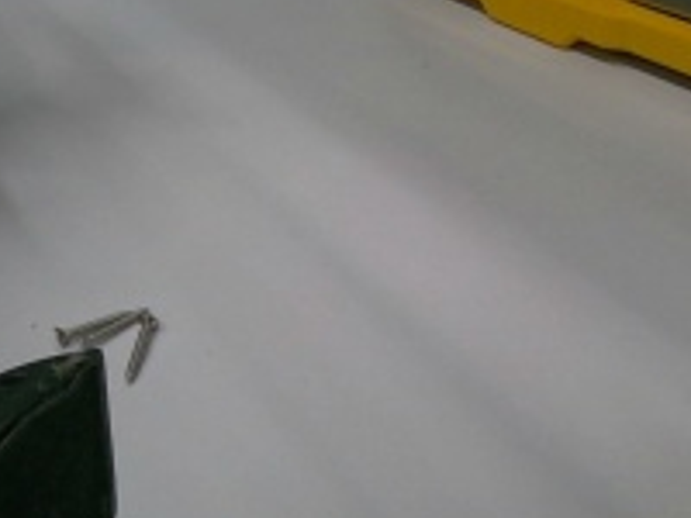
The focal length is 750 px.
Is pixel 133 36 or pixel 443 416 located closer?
pixel 443 416

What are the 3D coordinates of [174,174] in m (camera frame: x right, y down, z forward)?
(-0.070, -0.034, 0.320)

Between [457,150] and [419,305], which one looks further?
[457,150]

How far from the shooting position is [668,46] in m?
0.304

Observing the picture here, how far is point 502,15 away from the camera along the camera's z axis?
373 millimetres

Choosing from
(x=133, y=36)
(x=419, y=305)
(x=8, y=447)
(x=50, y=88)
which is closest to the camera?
(x=8, y=447)

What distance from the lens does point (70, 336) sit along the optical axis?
252mm

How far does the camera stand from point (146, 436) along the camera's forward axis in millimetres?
217

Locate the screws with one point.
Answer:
[115, 329]

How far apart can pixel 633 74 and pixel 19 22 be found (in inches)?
13.88

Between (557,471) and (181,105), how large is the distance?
0.254m

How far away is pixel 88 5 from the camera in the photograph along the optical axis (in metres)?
0.476

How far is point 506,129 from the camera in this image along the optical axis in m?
0.308

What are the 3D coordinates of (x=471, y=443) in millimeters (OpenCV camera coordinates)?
(34, 49, 196)

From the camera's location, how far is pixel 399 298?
0.244m

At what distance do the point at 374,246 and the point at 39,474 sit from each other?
19.6 centimetres

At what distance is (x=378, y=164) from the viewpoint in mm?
303

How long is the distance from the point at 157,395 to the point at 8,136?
0.644 feet
